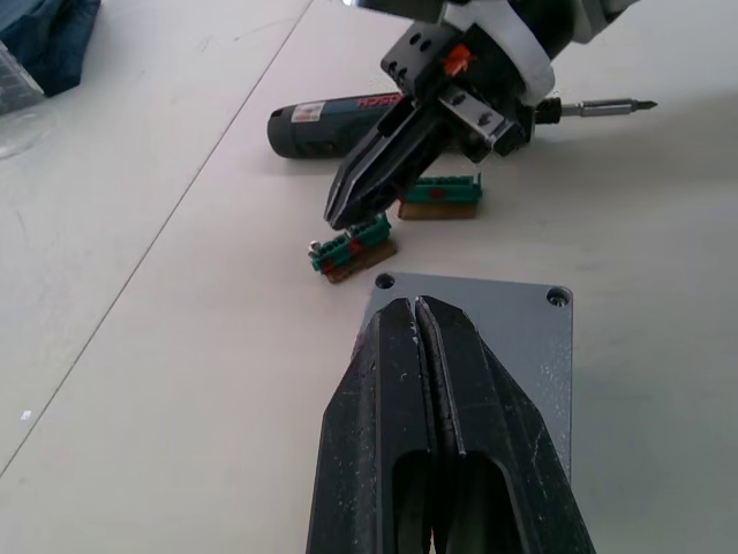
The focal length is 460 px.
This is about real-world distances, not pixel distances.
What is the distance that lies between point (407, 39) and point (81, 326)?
0.230 m

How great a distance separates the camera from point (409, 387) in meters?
0.065

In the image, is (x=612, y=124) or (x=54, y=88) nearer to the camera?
(x=612, y=124)

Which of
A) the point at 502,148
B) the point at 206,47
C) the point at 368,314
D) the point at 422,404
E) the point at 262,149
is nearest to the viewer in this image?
the point at 422,404

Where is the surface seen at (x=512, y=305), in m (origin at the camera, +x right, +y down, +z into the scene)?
(0.045, 0.009, 0.140)

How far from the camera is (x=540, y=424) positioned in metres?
0.062

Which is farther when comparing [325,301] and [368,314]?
[325,301]

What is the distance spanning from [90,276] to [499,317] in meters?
0.251

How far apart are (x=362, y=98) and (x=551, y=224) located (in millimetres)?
128

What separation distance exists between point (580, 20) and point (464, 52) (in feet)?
0.188

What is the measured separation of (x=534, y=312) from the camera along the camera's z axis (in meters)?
0.138

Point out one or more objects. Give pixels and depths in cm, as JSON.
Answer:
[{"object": "black cylindrical electric screwdriver", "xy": [345, 117], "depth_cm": 25.9}]

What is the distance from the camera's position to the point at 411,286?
147 mm

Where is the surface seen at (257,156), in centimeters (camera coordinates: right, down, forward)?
(-7.4, -8.2, 31.0)

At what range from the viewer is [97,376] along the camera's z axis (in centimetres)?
22.7

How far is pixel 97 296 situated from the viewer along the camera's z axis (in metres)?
0.264

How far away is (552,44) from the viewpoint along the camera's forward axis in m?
0.200

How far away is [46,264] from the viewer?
294 mm
